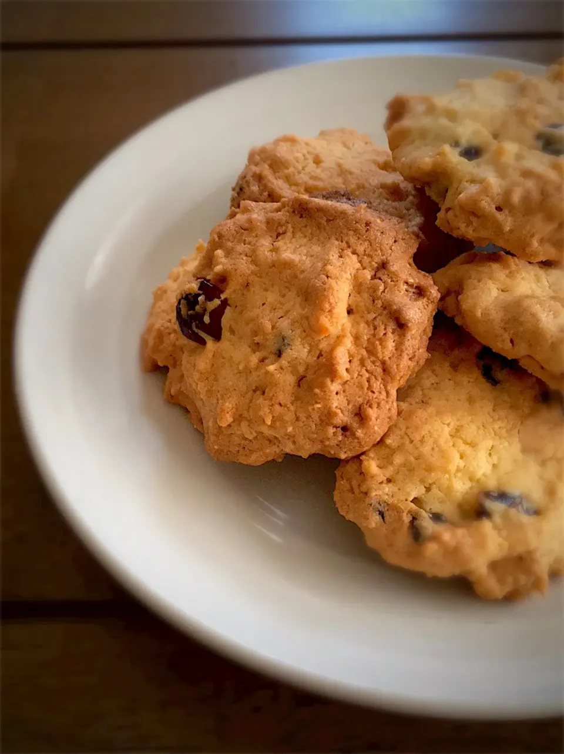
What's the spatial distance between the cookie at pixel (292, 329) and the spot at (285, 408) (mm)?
Looks like 16 millimetres.
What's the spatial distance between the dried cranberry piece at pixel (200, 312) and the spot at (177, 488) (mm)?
Looks like 37 millimetres.
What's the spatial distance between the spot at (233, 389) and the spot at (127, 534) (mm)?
Looks like 36 millimetres.
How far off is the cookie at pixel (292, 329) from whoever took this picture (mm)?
The camera is 190 millimetres from the cookie at pixel (292, 329).
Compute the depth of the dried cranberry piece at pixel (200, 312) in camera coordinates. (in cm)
Estimated at 19.9 centimetres.
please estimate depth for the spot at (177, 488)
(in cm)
Its depth is about 20.1 centimetres.
